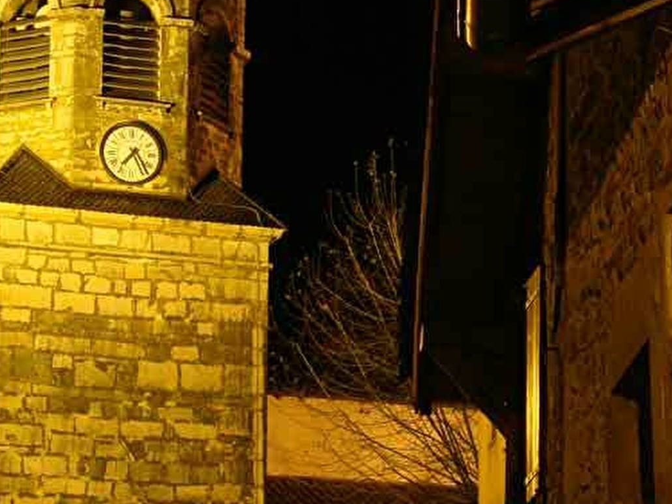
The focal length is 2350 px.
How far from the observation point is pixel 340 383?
31.1 meters

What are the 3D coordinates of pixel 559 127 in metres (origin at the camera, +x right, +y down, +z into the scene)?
(1.11, -0.62, 11.71)

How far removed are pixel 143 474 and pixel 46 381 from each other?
1.47m

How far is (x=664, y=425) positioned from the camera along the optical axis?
916cm

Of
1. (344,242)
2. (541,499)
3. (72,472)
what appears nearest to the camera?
(541,499)

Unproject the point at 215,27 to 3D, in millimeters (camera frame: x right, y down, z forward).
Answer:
(-1432, -2671, 27845)

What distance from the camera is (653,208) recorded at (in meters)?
9.42

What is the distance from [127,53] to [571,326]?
54.2 feet

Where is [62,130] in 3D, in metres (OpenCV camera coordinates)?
(-3.11, -1.38, 26.68)

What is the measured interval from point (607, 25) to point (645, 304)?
3.75 feet

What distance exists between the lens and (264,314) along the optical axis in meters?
26.7

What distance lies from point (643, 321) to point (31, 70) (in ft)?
60.1

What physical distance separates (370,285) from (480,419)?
12.8m

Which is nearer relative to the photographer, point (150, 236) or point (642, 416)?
point (642, 416)

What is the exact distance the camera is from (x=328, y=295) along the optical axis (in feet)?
97.7

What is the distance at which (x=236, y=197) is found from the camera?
2708 cm

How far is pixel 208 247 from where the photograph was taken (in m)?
26.6

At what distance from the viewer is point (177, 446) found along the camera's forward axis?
25884mm

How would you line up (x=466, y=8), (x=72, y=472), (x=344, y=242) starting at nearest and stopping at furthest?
(x=466, y=8) < (x=72, y=472) < (x=344, y=242)

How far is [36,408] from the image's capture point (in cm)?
2538

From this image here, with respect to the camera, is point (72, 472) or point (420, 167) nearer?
point (420, 167)

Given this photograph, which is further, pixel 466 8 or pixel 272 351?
pixel 272 351

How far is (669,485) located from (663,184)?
3.88 ft
